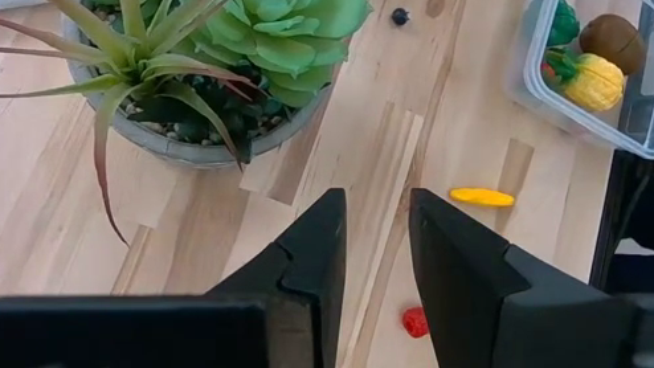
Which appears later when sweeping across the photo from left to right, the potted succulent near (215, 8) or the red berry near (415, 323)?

The red berry

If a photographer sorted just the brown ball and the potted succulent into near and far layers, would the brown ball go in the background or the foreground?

The background

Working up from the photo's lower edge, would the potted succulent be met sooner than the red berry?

No

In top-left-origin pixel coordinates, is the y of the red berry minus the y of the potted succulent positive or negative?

Positive

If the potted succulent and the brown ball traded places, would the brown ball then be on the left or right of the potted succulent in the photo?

Left

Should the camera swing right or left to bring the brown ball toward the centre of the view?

Right

